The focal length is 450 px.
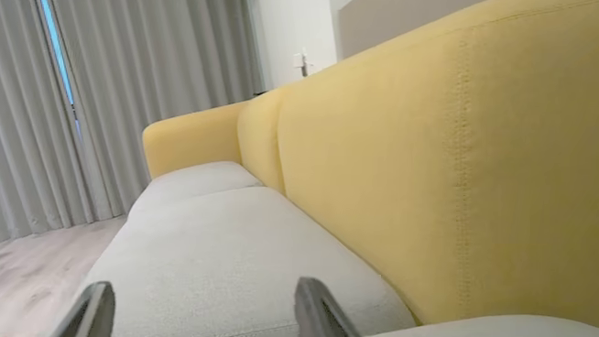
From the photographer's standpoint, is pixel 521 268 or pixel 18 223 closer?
pixel 521 268

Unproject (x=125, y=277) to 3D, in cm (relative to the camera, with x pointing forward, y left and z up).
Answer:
(76.1, 31.1, -19.3)

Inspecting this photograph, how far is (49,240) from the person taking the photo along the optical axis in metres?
3.028

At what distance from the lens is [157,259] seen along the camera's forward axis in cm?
83.7

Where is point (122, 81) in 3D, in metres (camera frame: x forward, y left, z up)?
(3.486, 1.361, 0.690)

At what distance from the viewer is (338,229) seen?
1006 millimetres

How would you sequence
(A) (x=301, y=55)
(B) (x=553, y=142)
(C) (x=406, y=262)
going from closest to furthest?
(B) (x=553, y=142), (C) (x=406, y=262), (A) (x=301, y=55)

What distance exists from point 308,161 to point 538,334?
836 mm

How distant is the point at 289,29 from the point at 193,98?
4.350ft

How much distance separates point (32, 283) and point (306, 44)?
1.781m

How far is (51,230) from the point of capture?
11.144 ft

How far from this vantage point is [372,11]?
5.144 feet

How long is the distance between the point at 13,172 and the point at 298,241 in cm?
335.3

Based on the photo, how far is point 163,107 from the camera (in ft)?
11.696

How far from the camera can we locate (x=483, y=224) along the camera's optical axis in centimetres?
58.3

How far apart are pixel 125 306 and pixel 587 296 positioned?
61.4 cm

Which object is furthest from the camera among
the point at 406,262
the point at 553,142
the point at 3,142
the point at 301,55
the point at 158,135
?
the point at 3,142

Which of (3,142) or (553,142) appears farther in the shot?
(3,142)

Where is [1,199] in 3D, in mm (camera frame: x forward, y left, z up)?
(3306, 2401, -201)

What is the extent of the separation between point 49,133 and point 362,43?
8.967 ft

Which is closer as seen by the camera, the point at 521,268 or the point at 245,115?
the point at 521,268

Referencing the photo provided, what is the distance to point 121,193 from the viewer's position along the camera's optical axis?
3525 millimetres

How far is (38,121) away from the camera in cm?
335.6
